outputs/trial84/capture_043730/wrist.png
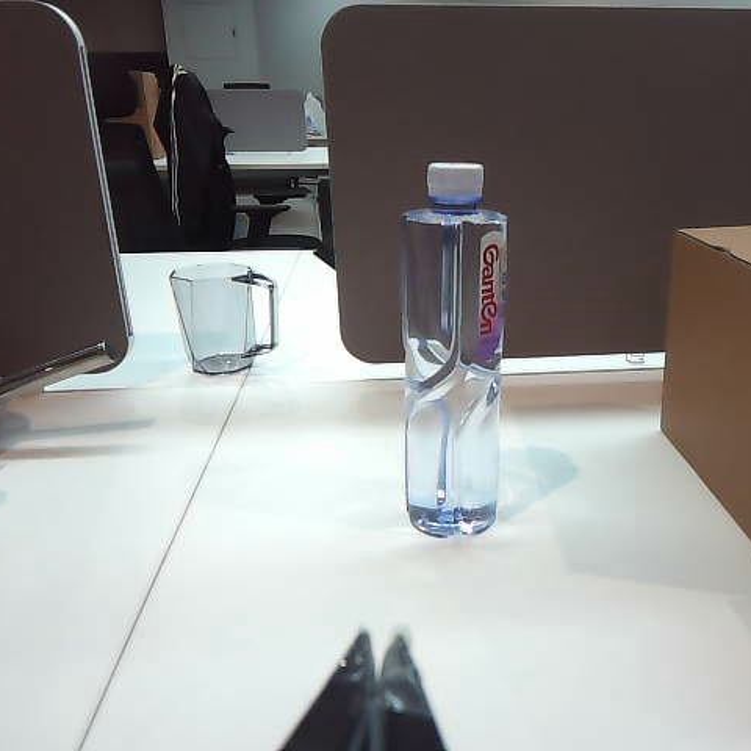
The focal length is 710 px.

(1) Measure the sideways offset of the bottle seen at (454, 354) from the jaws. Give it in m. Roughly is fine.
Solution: right: 0.01 metres
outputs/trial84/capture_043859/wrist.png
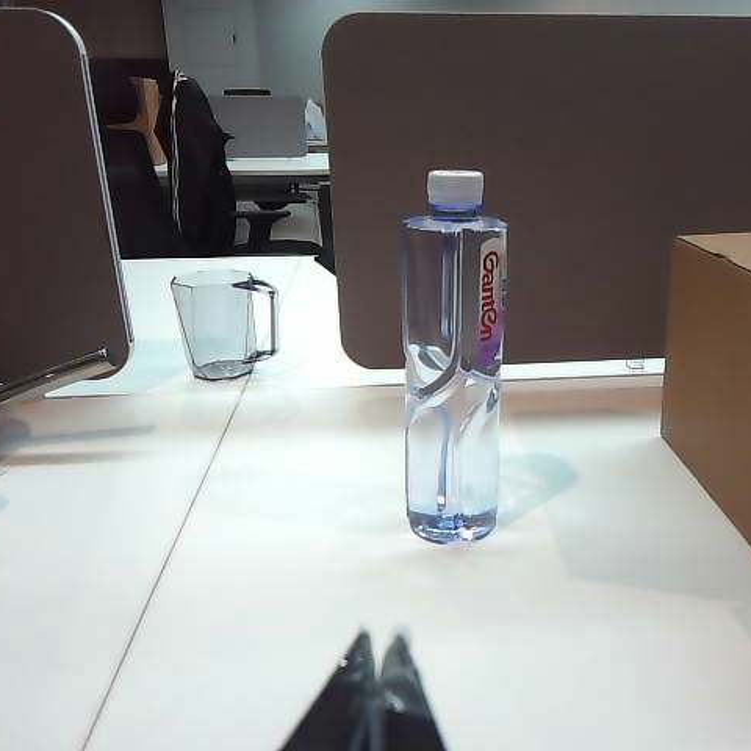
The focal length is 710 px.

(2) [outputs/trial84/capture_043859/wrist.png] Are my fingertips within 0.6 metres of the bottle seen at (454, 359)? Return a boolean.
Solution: true
